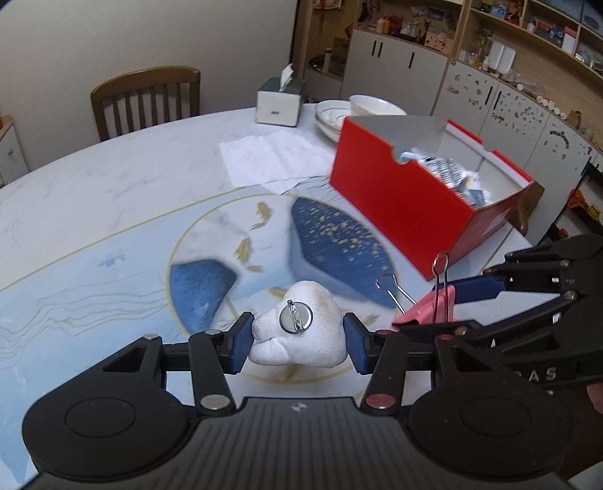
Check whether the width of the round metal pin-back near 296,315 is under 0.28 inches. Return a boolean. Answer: false
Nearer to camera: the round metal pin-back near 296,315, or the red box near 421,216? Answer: the round metal pin-back
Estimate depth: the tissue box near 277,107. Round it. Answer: 20 inches
